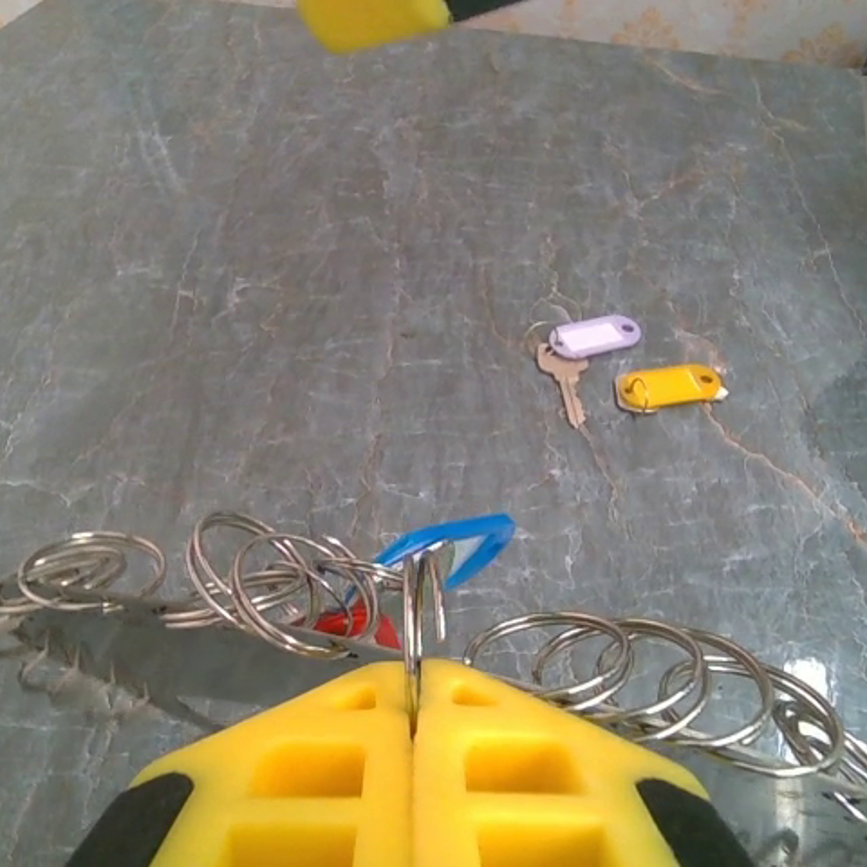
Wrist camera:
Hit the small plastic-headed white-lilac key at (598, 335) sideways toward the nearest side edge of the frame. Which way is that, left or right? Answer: Right.
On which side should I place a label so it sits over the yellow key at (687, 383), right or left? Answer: Right.
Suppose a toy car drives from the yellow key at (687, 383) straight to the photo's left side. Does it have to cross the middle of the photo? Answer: Yes.
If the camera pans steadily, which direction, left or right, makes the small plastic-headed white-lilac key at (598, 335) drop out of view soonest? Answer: Left.
